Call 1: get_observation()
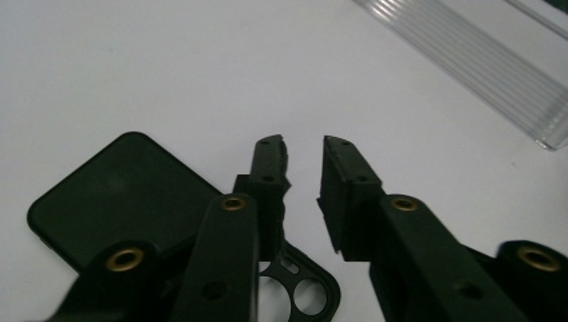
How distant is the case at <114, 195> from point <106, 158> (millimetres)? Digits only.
25
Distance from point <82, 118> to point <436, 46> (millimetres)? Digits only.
316
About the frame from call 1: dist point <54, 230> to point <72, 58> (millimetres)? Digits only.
137
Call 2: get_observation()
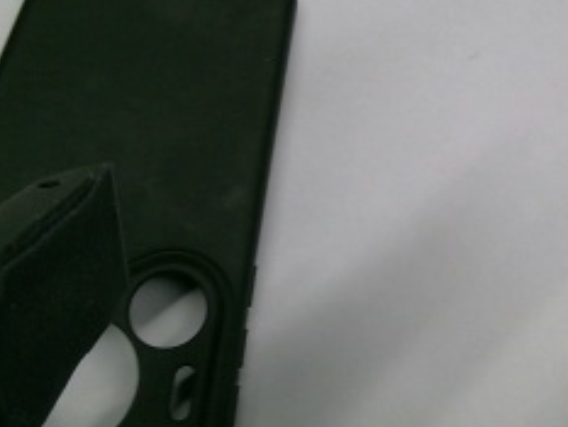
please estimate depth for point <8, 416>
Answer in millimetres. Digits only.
66
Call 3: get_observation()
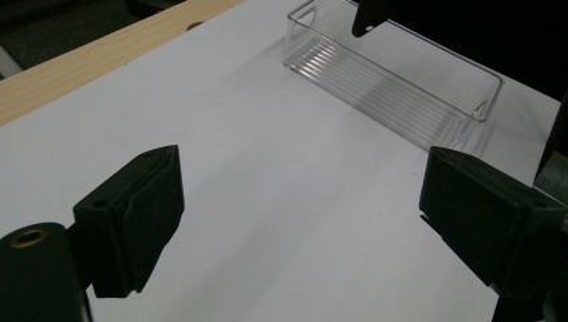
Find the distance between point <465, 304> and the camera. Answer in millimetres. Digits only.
268
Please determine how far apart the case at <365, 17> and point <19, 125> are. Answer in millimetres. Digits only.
389
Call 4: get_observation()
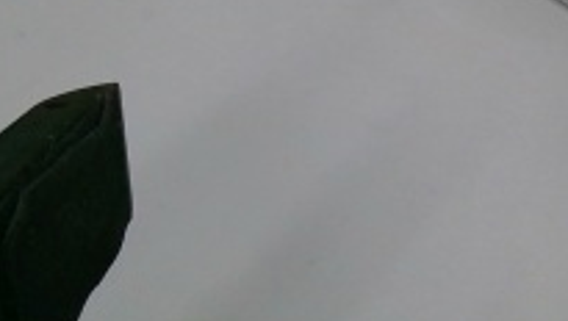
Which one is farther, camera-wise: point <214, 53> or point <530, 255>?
point <214, 53>
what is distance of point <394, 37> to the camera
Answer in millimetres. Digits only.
332
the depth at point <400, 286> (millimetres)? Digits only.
267
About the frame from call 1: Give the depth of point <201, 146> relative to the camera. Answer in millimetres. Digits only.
198
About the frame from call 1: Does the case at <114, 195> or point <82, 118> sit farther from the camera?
point <82, 118>
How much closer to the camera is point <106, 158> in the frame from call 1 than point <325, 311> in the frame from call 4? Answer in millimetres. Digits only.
87
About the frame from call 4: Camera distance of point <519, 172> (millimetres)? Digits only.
296
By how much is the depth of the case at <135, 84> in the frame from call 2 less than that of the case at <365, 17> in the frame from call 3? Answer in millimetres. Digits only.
154
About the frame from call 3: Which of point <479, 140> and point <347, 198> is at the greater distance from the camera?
point <479, 140>
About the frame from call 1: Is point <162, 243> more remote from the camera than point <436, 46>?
no
